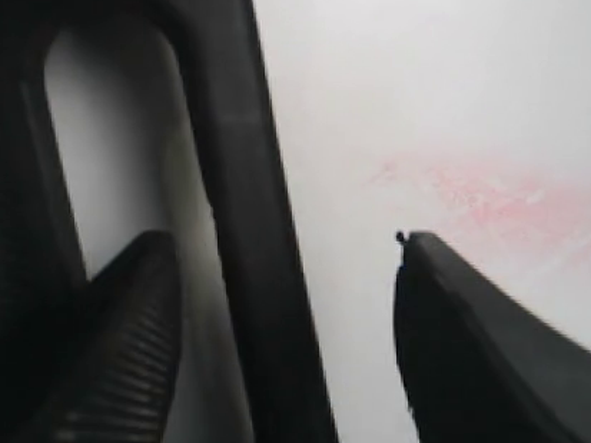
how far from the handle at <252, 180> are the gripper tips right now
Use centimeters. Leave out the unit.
2.5
